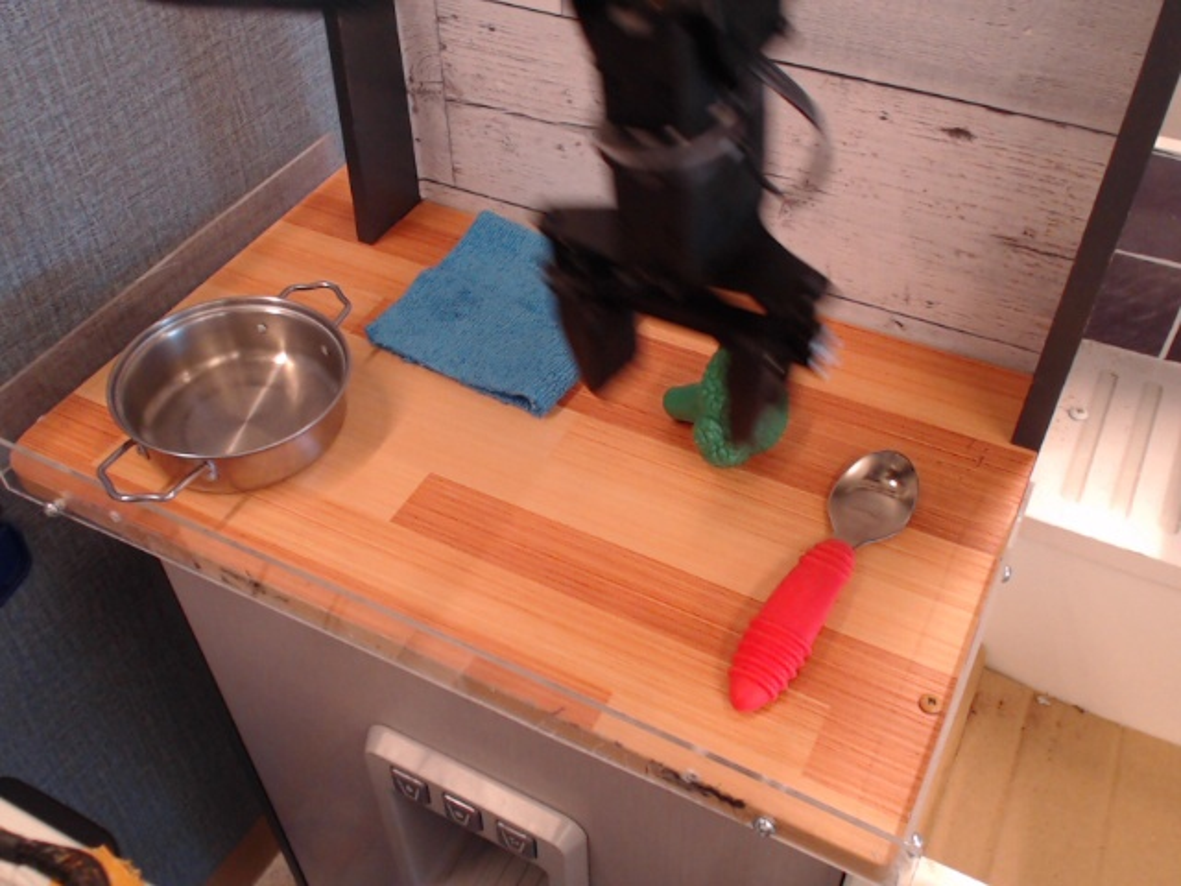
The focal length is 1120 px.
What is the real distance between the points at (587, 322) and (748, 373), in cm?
6.0
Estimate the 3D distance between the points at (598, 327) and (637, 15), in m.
0.117
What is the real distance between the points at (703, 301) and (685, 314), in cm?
0.7
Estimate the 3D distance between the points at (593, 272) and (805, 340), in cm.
7.7
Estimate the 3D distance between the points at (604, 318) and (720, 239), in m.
0.059
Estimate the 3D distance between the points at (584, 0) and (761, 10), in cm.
4.6
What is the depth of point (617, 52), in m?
0.293
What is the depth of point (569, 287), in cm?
36.7
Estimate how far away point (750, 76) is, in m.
0.300
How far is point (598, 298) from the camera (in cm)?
37.4
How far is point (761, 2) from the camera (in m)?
0.291
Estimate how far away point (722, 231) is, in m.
0.337
